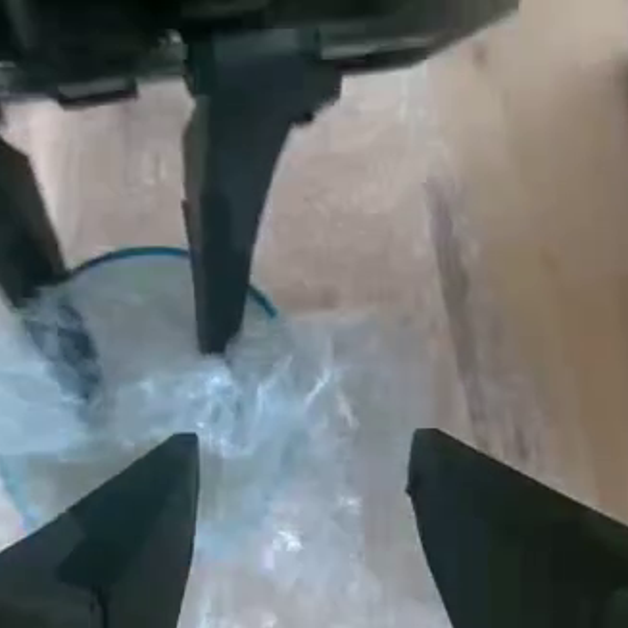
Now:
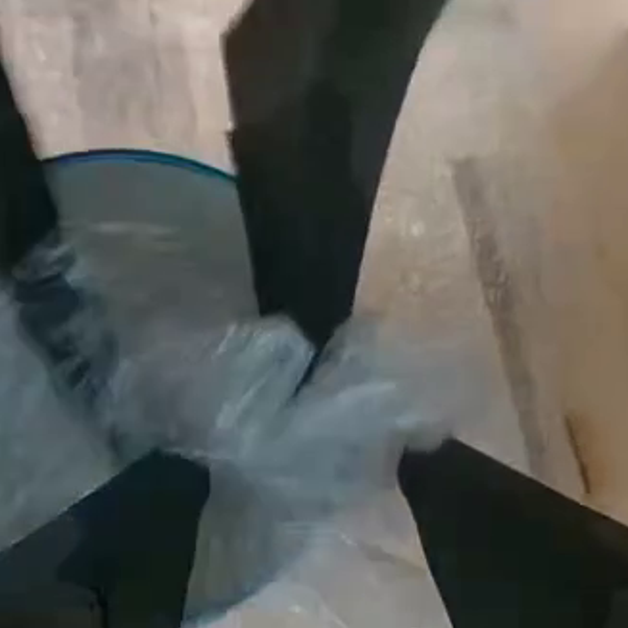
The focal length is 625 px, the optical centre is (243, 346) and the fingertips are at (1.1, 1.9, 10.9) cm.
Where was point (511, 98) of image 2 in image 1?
[477, 132]
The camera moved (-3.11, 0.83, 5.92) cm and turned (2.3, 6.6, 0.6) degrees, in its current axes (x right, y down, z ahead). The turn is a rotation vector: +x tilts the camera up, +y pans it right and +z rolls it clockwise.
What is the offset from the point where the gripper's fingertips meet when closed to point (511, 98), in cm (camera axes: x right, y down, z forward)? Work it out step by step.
In image 1: (477, 132)
Lens distortion: small
Corrected for the turn = (477, 132) rotated by (-2.3, -6.6, -0.6) degrees = (394, 165)
Parallax in x = 394 - 511 = -117 px
Pixels from centre = 394 - 243 = 151 px
Depth = (focal length × move right - pixels from centre × move ahead) / parallax = (625 × (-3.11) - 151 × 5.92) / (-117) = (-1943.75 - 893.92) / (-117) = -2837.67 / (-117) = 24.3 cm
Right of the camera ≈ 10.5 cm
Down from the camera ≈ -9.7 cm
From the fingertips = (right, down, depth) - fingertips = (10.5, -9.7, 24.3) - (1.1, 1.9, 10.9) = (9.4, -11.6, 13.4) cm
Between the fingers? no
